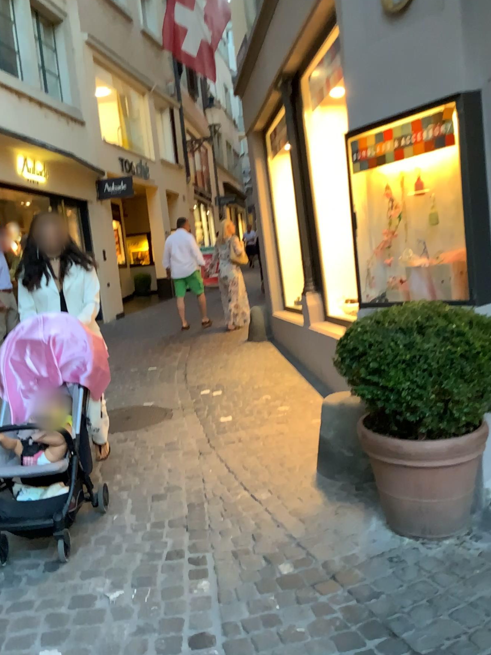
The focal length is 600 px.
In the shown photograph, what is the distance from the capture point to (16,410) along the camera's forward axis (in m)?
3.04

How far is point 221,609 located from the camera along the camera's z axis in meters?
2.25

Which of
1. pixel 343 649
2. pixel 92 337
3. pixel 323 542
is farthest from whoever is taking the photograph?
pixel 92 337

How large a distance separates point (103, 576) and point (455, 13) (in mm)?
2944

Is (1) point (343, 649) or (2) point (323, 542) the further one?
(2) point (323, 542)

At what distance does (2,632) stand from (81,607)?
11.4 inches

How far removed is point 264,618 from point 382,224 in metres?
2.14

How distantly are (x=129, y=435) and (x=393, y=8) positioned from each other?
3.29 metres

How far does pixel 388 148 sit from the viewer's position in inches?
121

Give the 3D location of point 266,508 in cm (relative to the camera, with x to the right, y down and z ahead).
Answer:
(11, 93, 309)

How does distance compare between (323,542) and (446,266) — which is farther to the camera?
(446,266)

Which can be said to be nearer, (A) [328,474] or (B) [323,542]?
(B) [323,542]

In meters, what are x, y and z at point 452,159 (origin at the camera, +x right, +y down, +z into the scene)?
(0.99, -0.80, 2.86)

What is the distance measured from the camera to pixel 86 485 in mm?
2948

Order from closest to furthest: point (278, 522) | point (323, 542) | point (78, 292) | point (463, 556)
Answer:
point (463, 556) → point (323, 542) → point (278, 522) → point (78, 292)

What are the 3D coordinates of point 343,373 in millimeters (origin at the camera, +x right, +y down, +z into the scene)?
(436, 206, 2686)

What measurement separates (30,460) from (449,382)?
1905 millimetres

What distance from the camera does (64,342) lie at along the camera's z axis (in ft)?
10.3

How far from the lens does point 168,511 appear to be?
3.15 m

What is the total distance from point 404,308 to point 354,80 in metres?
1.37

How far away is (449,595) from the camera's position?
86.8 inches

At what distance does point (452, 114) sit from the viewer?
2808 millimetres

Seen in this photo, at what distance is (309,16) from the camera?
4.18m
